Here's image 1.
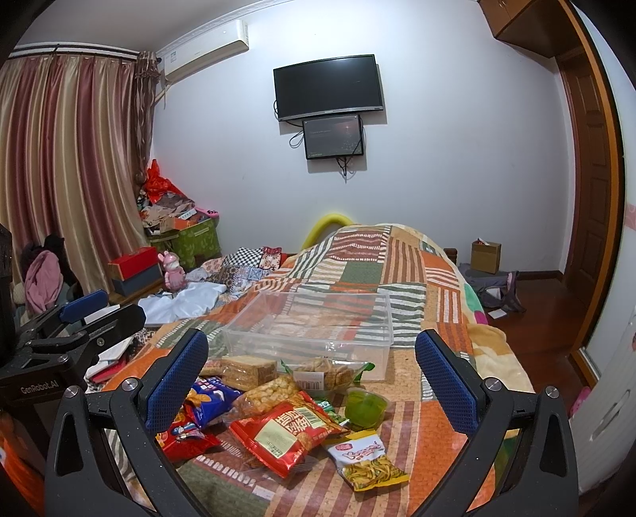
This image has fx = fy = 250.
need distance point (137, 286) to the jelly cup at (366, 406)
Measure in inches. approx. 50.0 in
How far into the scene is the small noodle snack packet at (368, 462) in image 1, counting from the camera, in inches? approx. 6.9 in
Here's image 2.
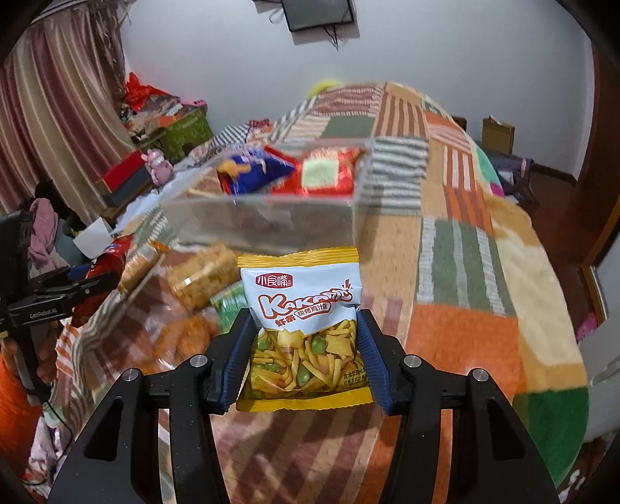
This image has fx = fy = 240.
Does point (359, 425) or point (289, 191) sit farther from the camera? point (289, 191)
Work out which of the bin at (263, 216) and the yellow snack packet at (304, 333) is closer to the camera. the yellow snack packet
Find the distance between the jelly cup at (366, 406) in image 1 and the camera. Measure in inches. approx. 9.7 in
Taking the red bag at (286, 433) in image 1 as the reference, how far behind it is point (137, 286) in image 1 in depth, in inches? approx. 34.1 in
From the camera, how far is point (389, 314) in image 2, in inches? approx. 7.0 in
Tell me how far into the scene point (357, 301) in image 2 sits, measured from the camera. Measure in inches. approx. 4.7 in
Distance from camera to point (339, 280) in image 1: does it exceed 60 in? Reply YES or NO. NO
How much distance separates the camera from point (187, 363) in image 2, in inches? approx. 2.8 in
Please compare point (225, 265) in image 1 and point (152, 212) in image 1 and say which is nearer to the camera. point (225, 265) in image 1
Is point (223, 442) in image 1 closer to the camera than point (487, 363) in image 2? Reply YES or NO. NO
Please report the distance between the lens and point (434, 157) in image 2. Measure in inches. approx. 14.5 in
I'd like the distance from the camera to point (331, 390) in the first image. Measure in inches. approx. 11.2 in
